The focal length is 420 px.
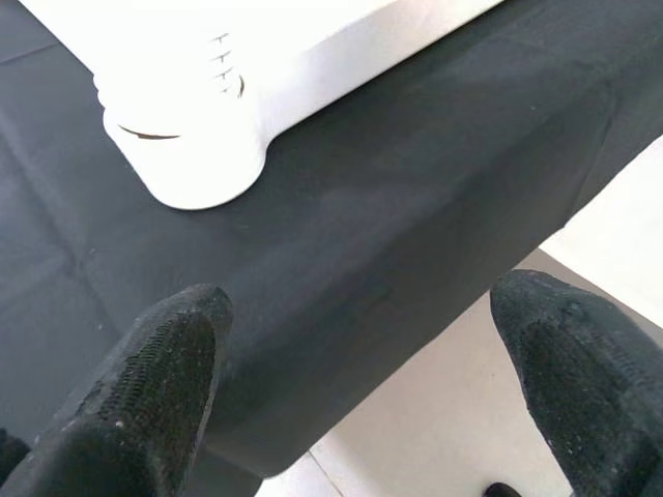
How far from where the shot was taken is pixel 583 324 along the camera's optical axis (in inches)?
2.79

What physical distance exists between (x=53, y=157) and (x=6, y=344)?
11.8 cm

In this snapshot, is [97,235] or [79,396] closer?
[79,396]

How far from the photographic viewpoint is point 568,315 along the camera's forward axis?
0.242 ft

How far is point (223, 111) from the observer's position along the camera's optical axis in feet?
0.568

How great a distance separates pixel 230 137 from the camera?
7.26 inches

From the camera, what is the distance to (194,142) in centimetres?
17.6

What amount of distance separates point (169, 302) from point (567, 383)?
0.246ft

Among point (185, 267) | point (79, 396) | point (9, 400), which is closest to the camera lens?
point (79, 396)

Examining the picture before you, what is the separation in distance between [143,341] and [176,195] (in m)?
0.138

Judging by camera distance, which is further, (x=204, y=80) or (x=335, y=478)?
(x=335, y=478)

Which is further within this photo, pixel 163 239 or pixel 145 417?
pixel 163 239

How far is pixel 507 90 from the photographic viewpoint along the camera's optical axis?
0.818ft

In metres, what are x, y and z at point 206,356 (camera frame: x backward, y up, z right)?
(-0.082, -0.020, -0.025)

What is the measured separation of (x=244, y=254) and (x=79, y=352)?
74 mm

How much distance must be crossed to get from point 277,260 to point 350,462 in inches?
31.98

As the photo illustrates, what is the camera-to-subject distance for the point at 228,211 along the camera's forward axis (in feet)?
0.670

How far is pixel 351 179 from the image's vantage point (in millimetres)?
213

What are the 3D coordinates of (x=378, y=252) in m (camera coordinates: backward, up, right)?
(-0.195, 0.000, 0.019)

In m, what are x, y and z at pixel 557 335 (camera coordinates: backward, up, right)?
(-0.074, -0.015, 0.039)

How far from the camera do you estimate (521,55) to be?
0.270 meters

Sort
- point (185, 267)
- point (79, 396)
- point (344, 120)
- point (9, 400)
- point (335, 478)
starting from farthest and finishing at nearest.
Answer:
point (335, 478) → point (344, 120) → point (185, 267) → point (9, 400) → point (79, 396)

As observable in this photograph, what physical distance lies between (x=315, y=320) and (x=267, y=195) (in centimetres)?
6.9
